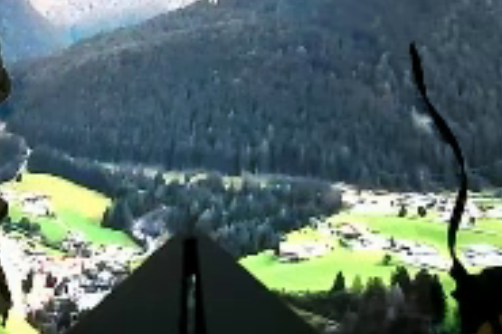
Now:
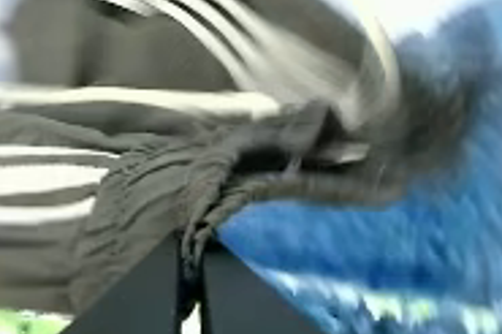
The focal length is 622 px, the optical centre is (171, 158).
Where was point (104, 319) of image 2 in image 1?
on the gripper
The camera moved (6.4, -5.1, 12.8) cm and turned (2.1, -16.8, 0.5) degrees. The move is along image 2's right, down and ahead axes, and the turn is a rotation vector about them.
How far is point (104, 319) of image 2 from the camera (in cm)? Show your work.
In image 1: it moves with the camera, so can't triangulate
Estimated depth: about 11.7 cm
